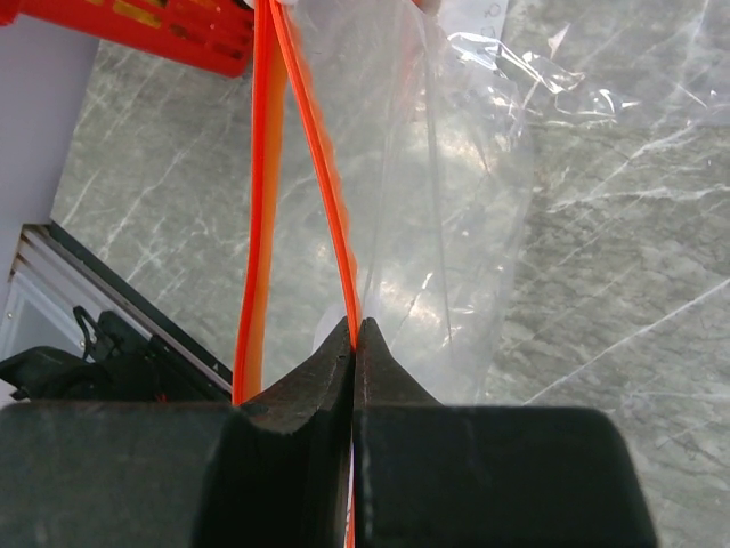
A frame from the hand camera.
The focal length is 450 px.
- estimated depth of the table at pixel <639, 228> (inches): 13
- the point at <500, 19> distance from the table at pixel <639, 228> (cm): 20
